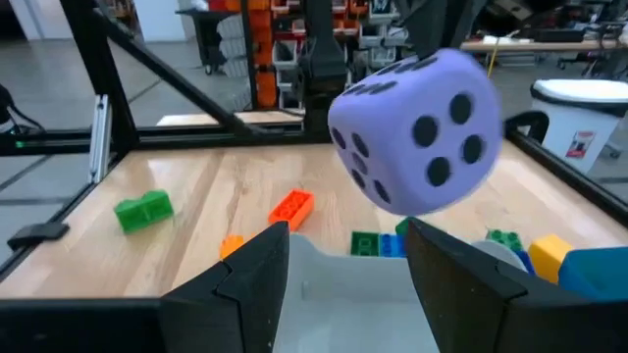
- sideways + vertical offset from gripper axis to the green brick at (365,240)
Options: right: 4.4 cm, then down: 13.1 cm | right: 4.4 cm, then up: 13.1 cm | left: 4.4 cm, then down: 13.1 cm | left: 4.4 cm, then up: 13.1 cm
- right: 4.4 cm, then down: 13.1 cm
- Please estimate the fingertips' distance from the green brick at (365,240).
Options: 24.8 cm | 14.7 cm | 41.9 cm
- 24.8 cm
